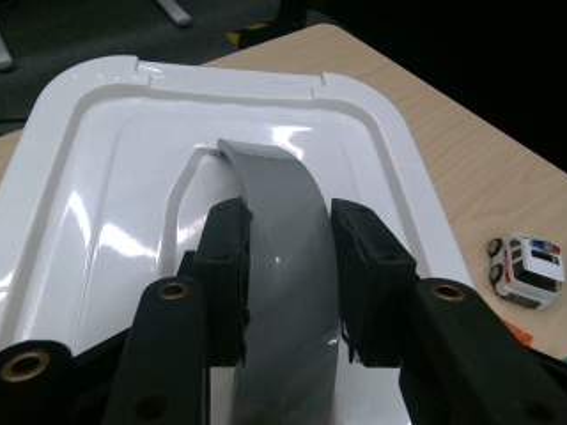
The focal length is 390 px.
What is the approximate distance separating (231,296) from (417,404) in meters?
0.040

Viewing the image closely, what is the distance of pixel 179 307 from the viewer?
6.5 cm

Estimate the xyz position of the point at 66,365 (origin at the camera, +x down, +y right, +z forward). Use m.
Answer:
(0.024, -0.033, 0.056)

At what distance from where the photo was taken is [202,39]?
64.79 inches

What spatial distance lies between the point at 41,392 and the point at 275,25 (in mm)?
1789

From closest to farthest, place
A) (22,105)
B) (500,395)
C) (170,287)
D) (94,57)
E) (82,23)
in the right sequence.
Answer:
(500,395) → (170,287) → (22,105) → (94,57) → (82,23)

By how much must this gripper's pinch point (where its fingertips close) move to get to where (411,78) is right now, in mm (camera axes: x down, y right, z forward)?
(-181, 164, 395)

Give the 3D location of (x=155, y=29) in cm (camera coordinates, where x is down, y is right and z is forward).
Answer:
(-81.1, -56.9, 166.0)

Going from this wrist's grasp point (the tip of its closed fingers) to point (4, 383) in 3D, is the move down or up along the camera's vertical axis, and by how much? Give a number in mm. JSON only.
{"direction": "down", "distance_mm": 17}

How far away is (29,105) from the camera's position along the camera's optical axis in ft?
4.187

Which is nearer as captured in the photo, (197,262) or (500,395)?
(500,395)

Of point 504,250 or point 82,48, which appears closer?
point 504,250

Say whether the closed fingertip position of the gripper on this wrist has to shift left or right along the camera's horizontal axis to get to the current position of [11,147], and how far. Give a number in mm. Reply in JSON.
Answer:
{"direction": "left", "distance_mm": 264}

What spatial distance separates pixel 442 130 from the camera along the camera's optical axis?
1.489 feet

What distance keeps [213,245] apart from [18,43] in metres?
1.877

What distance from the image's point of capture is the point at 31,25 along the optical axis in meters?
1.560

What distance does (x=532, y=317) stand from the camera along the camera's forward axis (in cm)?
32.4

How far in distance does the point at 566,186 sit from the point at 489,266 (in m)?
0.160

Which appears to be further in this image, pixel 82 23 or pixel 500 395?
pixel 82 23

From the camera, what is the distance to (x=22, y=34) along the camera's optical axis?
151.2 cm

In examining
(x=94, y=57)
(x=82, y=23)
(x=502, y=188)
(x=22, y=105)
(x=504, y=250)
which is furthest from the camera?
(x=82, y=23)

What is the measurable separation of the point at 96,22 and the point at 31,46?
0.307 m

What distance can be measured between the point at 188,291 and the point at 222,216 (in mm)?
28

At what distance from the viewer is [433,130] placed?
17.79 inches

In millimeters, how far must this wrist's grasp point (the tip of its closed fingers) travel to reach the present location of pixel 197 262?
43

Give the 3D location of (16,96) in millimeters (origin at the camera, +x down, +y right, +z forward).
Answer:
(-412, -947, 1294)

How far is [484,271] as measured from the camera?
0.344 meters
